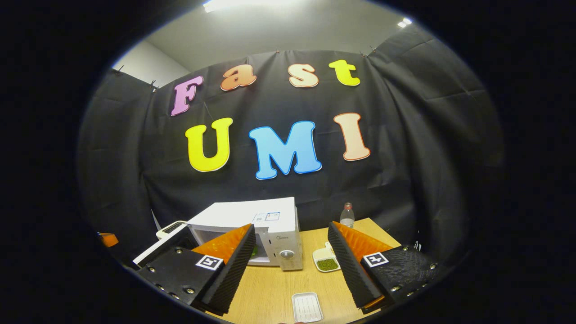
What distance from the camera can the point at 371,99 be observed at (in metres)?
0.685

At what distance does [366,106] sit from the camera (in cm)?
68.9

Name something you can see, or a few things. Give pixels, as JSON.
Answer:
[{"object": "empty white rectangular tray", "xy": [307, 307]}, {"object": "clear plastic bottle", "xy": [347, 216]}]

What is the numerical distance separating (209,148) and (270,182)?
1.288ft

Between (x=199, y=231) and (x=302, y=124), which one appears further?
(x=302, y=124)

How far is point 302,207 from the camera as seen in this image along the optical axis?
27.54 inches

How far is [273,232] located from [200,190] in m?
0.566

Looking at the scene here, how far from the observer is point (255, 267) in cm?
42.0

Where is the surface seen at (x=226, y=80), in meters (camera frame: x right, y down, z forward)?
(-0.386, -0.583, 0.671)

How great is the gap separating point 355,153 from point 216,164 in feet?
2.386

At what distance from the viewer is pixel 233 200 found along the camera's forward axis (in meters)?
0.691

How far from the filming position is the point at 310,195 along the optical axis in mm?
701

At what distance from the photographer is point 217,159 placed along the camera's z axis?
68.2 centimetres

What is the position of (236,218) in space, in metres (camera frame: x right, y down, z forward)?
(-0.182, 0.207, 0.435)

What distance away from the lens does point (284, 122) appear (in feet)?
2.272

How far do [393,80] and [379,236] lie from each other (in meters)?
1.001
